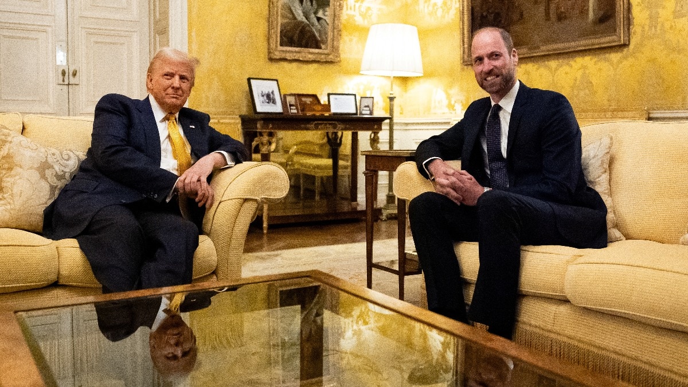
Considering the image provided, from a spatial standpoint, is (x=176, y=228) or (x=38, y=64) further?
(x=38, y=64)

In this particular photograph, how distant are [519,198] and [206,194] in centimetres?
117

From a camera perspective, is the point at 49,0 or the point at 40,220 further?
the point at 49,0

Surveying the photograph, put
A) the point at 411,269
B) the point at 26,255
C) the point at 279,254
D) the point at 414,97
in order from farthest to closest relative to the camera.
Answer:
the point at 414,97, the point at 279,254, the point at 411,269, the point at 26,255

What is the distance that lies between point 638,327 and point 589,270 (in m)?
0.20

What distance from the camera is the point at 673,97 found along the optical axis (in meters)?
4.04

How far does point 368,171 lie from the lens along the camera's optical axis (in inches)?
129

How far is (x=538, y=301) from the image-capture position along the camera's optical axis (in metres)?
2.14

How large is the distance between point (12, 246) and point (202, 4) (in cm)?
365

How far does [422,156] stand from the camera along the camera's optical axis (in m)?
2.67

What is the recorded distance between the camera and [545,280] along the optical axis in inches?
82.3

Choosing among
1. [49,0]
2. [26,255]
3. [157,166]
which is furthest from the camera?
[49,0]

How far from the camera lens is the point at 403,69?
220 inches

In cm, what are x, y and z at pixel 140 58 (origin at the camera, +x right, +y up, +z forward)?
(-176, 116, 564)

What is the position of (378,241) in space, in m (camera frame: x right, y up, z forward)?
(0.26, -0.36, 4.91)

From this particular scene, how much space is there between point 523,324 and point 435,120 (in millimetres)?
4124

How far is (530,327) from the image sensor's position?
7.08 feet

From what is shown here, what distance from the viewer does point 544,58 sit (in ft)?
16.1

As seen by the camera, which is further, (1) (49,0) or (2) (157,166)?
(1) (49,0)

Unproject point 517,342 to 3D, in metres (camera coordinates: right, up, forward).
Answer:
(0.59, -0.51, 2.22)

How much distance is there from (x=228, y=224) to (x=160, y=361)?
3.86 ft

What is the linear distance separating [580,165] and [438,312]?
2.49ft

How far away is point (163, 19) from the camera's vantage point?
5375 millimetres
